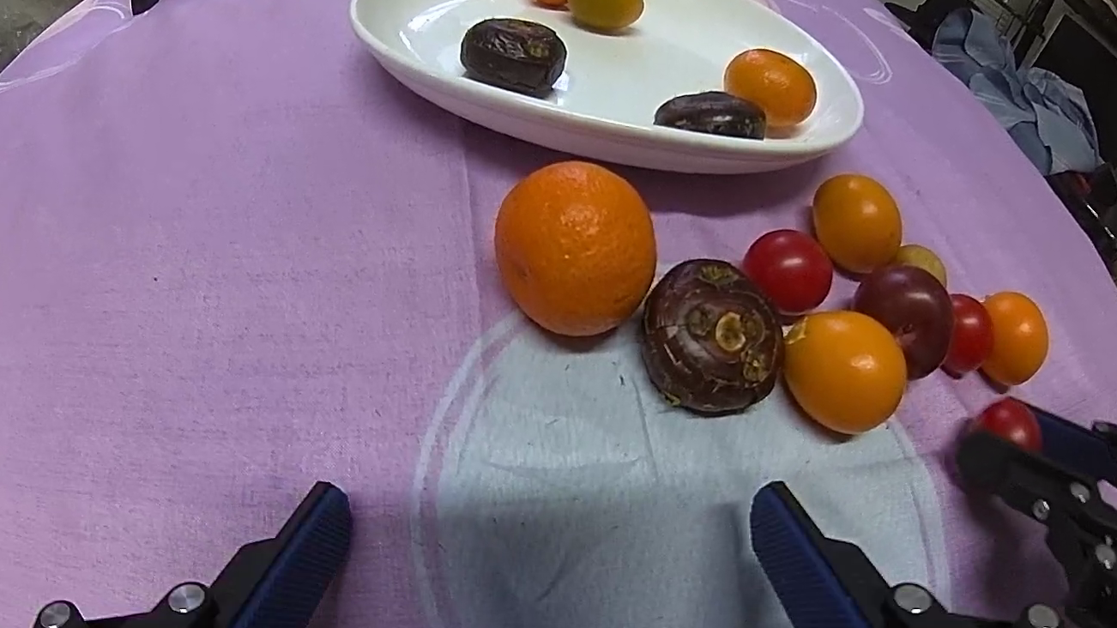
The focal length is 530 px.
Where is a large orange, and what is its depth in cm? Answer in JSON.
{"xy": [573, 229], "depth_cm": 12.0}
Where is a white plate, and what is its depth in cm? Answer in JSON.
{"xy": [416, 9], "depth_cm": 23.5}
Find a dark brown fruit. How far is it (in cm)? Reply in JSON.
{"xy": [711, 334], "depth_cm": 13.1}
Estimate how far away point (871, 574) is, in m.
0.07
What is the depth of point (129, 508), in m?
0.10
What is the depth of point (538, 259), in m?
0.12
